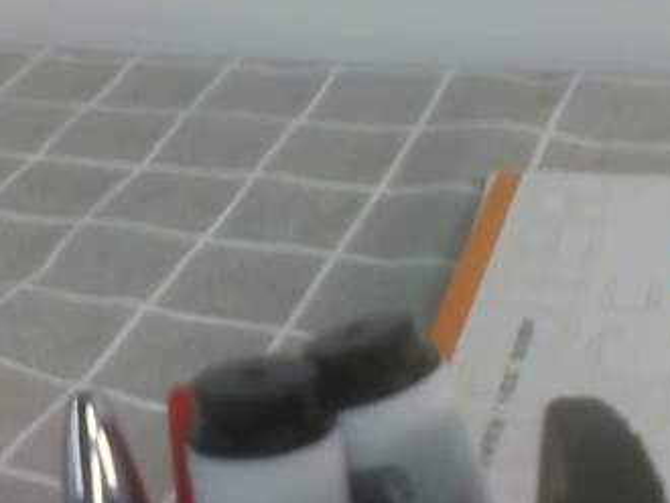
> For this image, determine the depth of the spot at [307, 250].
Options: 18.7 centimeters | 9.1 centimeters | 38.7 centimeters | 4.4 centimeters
38.7 centimeters
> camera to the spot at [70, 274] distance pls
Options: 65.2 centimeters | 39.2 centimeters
39.2 centimeters
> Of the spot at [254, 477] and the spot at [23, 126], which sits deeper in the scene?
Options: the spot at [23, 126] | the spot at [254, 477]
the spot at [23, 126]
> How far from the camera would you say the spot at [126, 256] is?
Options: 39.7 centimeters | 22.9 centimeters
39.7 centimeters
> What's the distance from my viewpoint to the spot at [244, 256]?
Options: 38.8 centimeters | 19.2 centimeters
38.8 centimeters
